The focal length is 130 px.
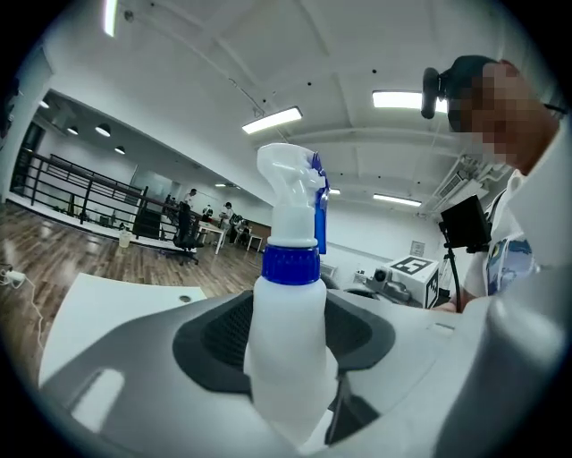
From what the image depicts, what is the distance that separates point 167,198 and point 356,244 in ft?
26.021

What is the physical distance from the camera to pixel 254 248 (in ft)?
18.956

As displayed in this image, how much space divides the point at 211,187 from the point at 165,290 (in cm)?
574.1

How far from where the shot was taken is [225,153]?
303.6 cm

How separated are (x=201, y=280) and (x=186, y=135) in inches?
114.89

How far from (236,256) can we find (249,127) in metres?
3.531

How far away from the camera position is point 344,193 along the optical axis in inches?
166.11

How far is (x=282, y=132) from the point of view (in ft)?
9.302

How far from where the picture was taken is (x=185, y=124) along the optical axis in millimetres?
2033

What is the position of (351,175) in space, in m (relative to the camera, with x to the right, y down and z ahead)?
(1.880, -1.437, 3.451)

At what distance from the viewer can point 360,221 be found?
4.178m

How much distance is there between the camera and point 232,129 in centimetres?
287.9

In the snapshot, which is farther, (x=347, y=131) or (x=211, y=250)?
(x=211, y=250)

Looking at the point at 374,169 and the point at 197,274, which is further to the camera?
the point at 374,169

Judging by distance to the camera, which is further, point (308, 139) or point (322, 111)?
point (308, 139)

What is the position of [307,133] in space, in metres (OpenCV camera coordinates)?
(0.472, -1.996, 2.545)

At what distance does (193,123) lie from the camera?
2.150m

